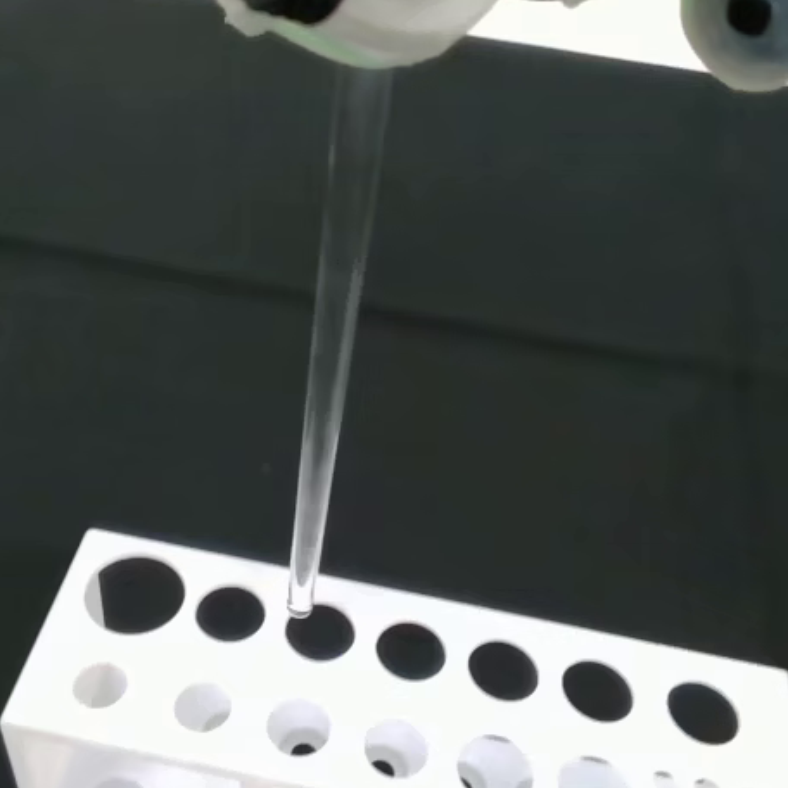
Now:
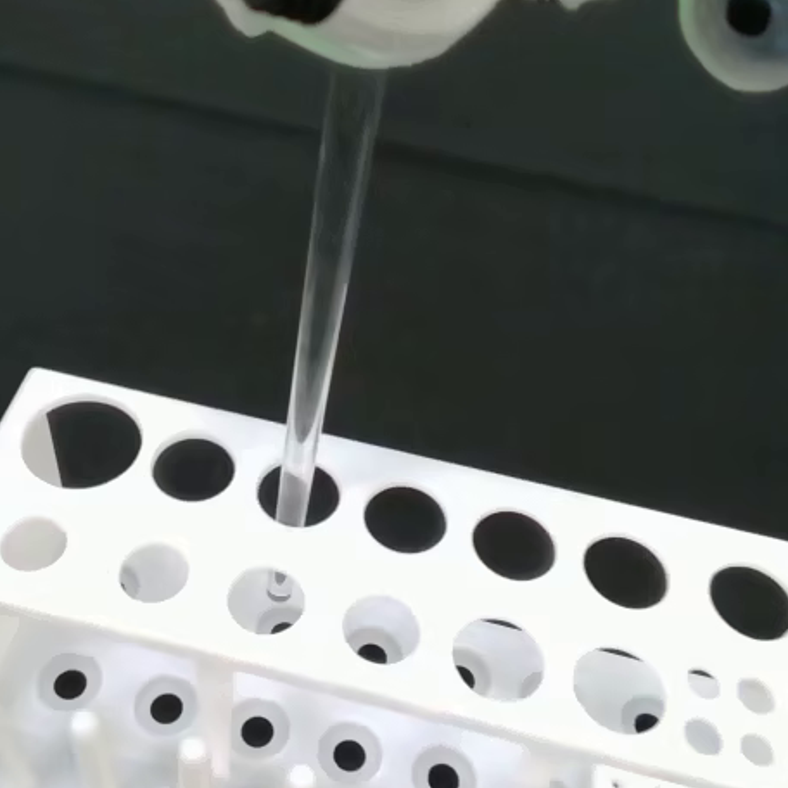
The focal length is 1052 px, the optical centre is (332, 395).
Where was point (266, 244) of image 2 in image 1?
[269, 398]
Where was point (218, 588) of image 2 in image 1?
[258, 719]
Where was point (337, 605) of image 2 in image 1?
[359, 730]
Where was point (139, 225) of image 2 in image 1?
[155, 385]
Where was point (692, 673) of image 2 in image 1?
[656, 775]
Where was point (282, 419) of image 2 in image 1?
[289, 555]
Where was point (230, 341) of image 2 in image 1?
[242, 488]
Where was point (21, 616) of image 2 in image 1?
[92, 748]
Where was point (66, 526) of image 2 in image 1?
[126, 668]
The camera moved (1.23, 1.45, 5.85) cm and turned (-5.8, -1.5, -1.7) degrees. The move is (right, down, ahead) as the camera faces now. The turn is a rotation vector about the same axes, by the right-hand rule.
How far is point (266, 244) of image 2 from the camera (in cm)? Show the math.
In image 1: (269, 398)
Lens distortion: small
Corrected for the turn = (269, 398) rotated by (5.8, 1.5, 1.7) degrees = (298, 290)
Shift in y = 290 - 244 = 46 px
Pixels from centre = 290 - 395 = -105 px
Depth = (focal length × move down - pixels from centre × move ahead) / shift = (1052 × 1.45 - (-105) × 5.85) / 46 = (1525.4 - (-614.25)) / 46 = 2139.65 / 46 = 46.5 cm
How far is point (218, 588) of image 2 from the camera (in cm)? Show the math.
In image 1: (258, 719)
Lens distortion: small
Corrected for the turn = (258, 719) rotated by (5.8, 1.5, 1.7) degrees = (279, 603)
Shift in x = 279 - 218 = 61 px
Pixels from centre = 279 - 332 = -53 px
Depth = (focal length × move right - pixels from centre × move ahead) / shift = (1052 × 1.23 - (-53) × 5.85) / 61 = (1293.96 - (-310.05)) / 61 = 1604.01 / 61 = 26.3 cm
